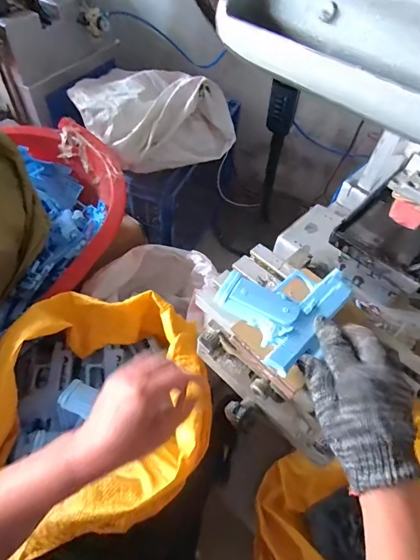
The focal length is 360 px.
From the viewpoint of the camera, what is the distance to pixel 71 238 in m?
0.843

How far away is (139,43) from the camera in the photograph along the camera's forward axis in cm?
142.2

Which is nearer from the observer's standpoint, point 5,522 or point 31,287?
point 5,522

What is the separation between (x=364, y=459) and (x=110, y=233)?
72.7 centimetres

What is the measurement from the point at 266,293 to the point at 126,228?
2.410 ft

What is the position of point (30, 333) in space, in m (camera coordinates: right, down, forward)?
(-0.254, 0.076, 0.506)

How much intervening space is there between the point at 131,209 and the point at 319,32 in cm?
107.2

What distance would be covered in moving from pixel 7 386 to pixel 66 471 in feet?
0.860

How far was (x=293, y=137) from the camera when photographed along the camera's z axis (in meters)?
1.608

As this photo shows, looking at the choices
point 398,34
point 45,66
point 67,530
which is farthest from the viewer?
point 45,66

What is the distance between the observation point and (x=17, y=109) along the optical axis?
121.3 cm

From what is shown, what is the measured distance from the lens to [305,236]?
59.2 centimetres

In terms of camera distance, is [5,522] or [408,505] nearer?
[408,505]

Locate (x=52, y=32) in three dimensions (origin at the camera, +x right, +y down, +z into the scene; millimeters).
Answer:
(-530, -833, 1201)

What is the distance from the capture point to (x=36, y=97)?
1.232m

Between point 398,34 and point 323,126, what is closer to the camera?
point 398,34

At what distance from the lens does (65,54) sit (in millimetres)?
1328

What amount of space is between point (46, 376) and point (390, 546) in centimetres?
53.9

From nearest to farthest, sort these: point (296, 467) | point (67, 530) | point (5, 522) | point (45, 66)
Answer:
point (5, 522)
point (67, 530)
point (296, 467)
point (45, 66)

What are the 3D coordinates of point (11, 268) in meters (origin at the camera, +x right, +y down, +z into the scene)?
(-0.387, -0.022, 0.698)

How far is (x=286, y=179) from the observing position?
172.7 cm

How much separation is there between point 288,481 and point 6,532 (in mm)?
449

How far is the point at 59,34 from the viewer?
49.10 inches
